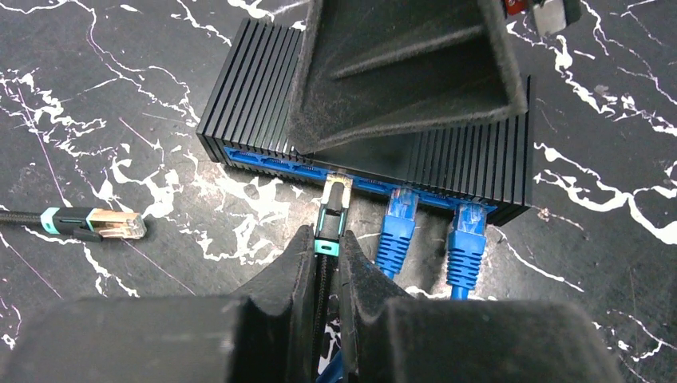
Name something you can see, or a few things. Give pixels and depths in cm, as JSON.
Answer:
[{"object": "table", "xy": [96, 96], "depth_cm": 18.4}]

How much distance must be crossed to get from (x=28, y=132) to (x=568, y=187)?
280mm

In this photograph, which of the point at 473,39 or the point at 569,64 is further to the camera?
the point at 569,64

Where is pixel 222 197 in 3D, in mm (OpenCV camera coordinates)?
(-54, 1, 171)

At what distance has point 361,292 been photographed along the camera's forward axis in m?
0.081

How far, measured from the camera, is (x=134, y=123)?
7.10 inches

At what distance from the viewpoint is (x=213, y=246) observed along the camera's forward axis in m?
0.166

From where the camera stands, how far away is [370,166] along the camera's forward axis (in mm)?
139

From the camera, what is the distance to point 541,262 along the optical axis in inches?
6.43

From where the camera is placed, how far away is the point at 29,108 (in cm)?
18.3

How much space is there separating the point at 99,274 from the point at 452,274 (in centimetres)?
16.1

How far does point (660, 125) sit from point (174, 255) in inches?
10.09

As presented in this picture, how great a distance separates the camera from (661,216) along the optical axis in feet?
0.551

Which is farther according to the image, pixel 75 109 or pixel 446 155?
pixel 75 109

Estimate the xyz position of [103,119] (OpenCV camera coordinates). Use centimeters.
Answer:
(-12.1, -4.0, 18.1)

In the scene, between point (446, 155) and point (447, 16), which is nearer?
point (447, 16)

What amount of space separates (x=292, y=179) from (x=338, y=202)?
0.135ft

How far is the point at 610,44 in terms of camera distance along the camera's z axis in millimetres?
189
